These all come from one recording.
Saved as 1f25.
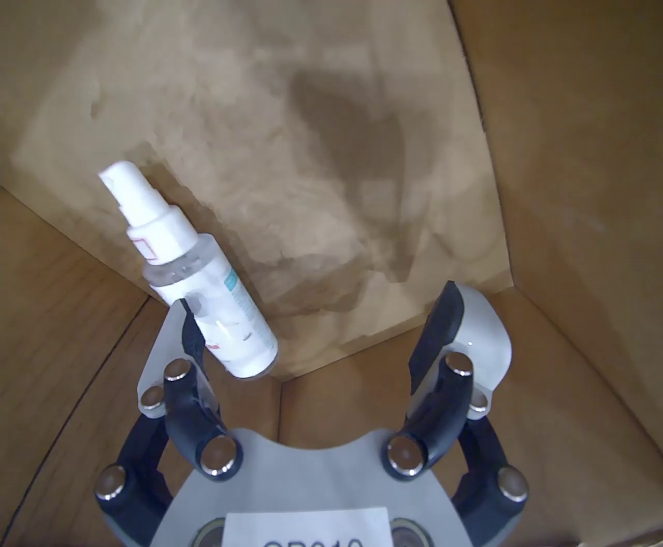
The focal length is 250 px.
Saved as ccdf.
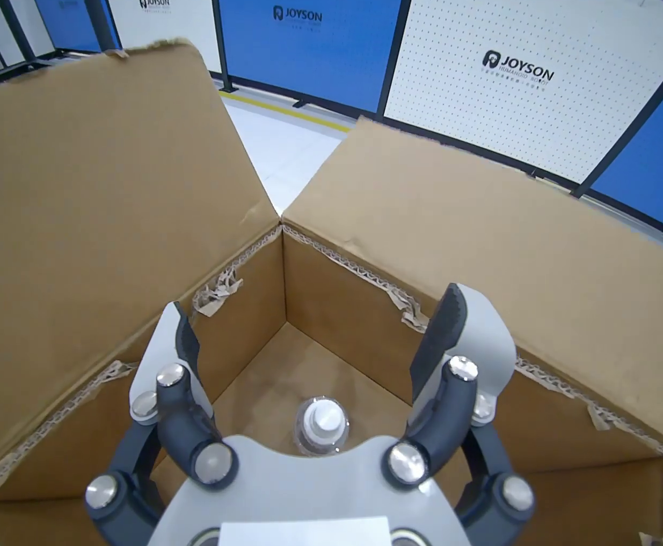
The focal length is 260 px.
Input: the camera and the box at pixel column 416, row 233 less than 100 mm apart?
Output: No
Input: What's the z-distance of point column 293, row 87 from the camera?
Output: 2115 mm or so.
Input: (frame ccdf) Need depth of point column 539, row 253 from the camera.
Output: It's 194 mm away.
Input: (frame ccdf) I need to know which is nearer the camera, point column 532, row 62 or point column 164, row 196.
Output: point column 164, row 196
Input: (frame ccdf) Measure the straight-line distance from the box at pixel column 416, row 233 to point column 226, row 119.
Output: 155 mm or so.
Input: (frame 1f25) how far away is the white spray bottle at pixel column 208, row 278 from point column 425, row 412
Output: Looks like 106 mm.
